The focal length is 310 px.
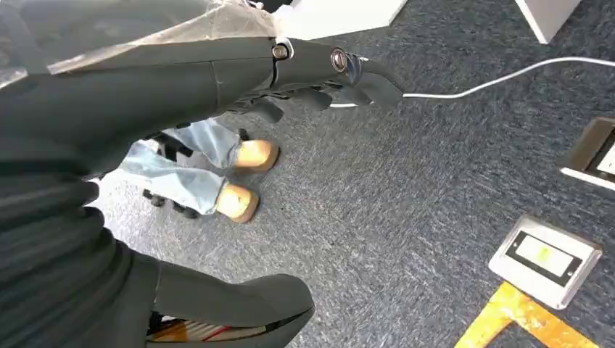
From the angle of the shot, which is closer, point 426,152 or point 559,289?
point 559,289

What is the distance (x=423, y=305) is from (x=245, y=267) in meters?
0.468

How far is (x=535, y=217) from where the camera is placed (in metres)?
0.504

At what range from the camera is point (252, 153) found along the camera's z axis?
97.4 cm

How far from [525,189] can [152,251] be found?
1.152 m

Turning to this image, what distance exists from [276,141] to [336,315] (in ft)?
1.928

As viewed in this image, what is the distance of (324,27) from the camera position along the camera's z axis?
1163mm

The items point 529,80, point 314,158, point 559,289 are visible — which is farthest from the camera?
point 314,158

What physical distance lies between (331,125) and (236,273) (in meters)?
0.490

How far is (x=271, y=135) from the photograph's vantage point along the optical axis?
105.2 cm

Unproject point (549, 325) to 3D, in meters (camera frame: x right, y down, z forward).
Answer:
(0.334, 0.211, 0.433)

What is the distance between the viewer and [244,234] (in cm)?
88.7

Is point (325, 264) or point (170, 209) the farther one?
point (170, 209)

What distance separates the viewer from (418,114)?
74.4 centimetres

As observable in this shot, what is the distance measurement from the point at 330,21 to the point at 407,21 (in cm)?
31.3

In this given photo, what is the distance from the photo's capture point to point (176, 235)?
1.084 m

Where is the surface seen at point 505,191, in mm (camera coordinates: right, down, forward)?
(342, 28, 548)

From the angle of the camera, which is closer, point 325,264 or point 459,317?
point 459,317

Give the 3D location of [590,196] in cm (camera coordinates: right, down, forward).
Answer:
(43.1, 3.2, 47.7)

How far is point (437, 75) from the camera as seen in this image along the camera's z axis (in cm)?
76.7

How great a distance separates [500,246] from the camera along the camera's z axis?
0.511 m

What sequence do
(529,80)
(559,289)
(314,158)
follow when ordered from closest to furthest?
(559,289)
(529,80)
(314,158)

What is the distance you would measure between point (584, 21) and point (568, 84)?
16.5cm
